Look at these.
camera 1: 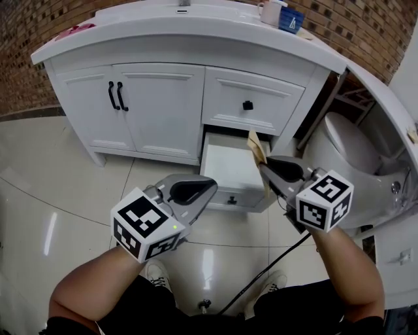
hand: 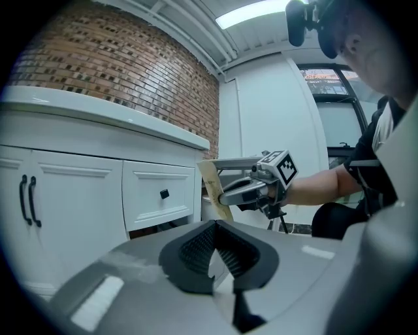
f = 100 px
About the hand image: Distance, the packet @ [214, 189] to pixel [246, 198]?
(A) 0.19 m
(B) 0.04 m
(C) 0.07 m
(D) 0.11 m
(C) 0.07 m
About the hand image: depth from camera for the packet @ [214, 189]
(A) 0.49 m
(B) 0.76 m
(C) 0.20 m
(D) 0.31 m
(C) 0.20 m
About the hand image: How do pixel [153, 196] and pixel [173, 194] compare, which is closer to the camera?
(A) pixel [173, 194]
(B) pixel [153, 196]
(B) pixel [153, 196]
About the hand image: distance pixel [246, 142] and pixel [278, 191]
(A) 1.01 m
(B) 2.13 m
(A) 1.01 m
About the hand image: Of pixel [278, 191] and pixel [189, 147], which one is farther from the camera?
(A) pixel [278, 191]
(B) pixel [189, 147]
(B) pixel [189, 147]
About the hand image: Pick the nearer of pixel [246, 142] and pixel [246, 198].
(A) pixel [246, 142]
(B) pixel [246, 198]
(B) pixel [246, 198]
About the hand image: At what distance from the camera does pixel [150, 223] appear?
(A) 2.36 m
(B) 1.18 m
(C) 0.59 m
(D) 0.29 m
(D) 0.29 m
